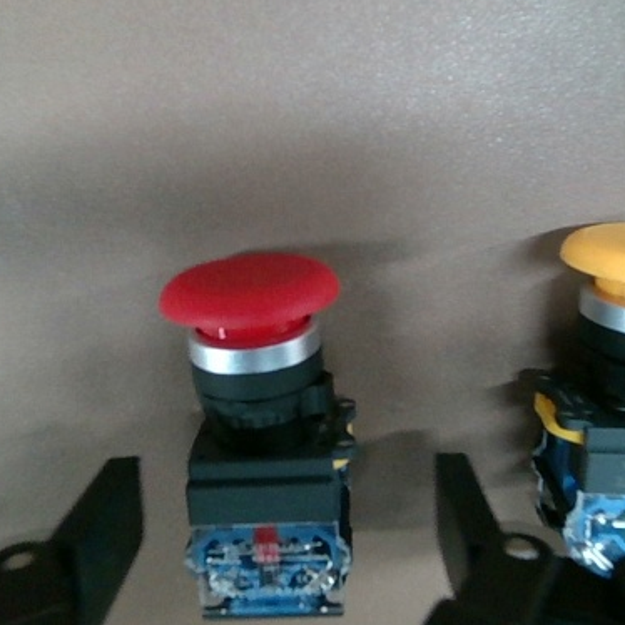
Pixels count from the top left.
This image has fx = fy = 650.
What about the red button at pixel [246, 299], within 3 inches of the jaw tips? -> yes
